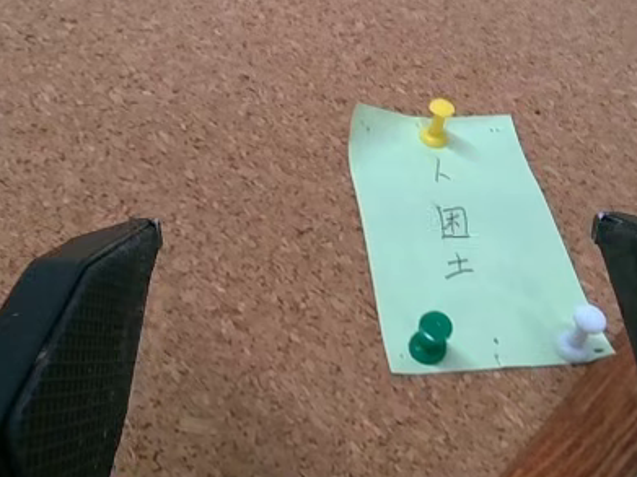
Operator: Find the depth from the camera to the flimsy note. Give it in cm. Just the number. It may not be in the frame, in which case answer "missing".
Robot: 15.7
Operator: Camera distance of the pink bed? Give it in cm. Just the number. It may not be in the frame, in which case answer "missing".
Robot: missing
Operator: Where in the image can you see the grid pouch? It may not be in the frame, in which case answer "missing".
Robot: missing
